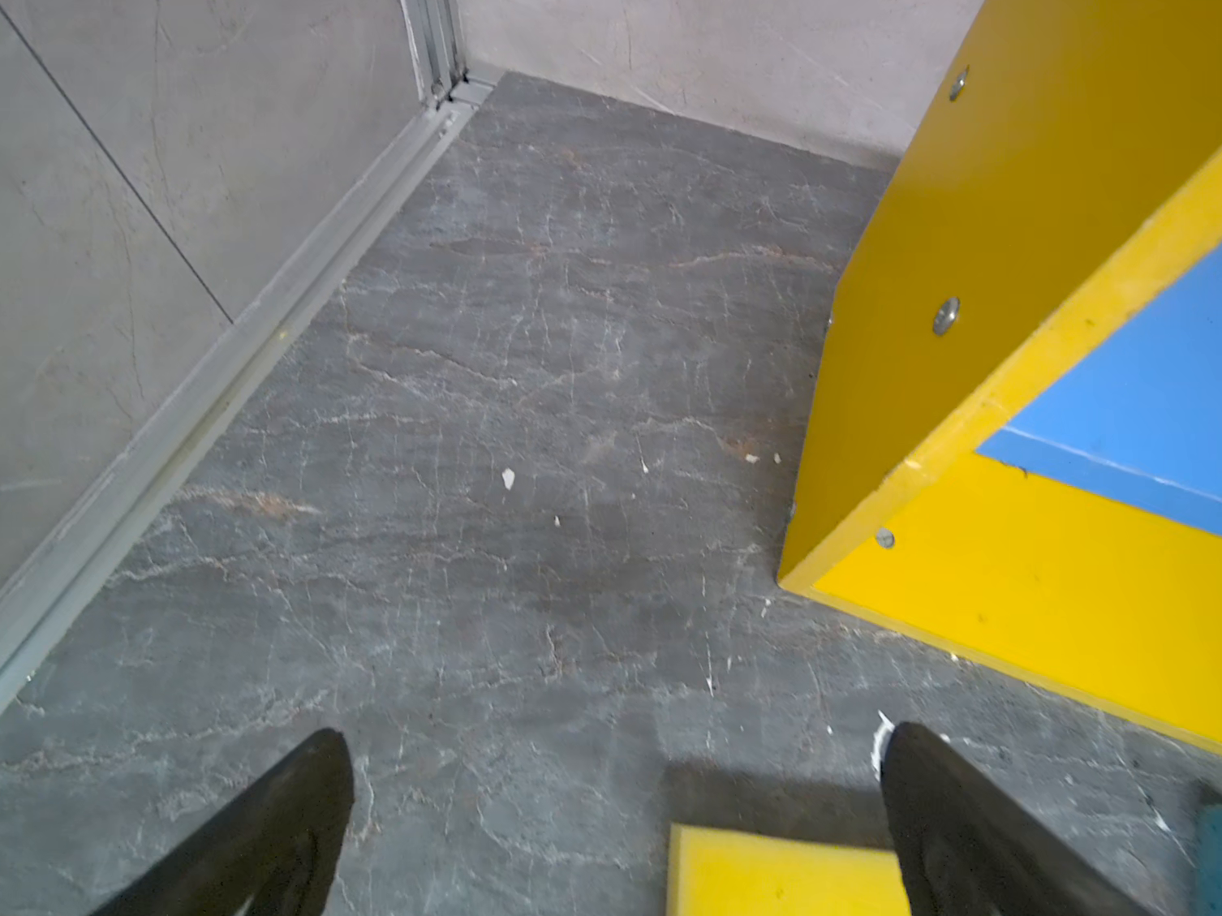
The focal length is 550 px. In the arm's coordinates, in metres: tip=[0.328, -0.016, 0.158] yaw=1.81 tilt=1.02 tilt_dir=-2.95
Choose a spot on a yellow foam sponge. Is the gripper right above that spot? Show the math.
Yellow foam sponge: pixel (768, 900)
Going straight down, the gripper lands at: (585, 798)
Offset right in the image ≈ 0.060 m
Offset up in the image ≈ -0.028 m
Image right, in the arm's axes = (cos(yaw), sin(yaw)) = (cos(1.81), sin(1.81)) = (-0.237, 0.972)
Image up, in the arm's axes = (-sin(yaw), cos(yaw)) = (-0.972, -0.237)
Move = offset right × image right + offset up × image up = 0.060 × (-0.237, 0.972) + (-0.028) × (-0.972, -0.237) = (0.013, 0.065) m
Target = tip + move = (0.328, -0.016) + (0.013, 0.065) = (0.341, 0.049) m
Distance to move = √(0.013² + 0.065²) = 0.066 m
Lined up (within 0.02 m)? 0.066 ≥ 0.02, so no
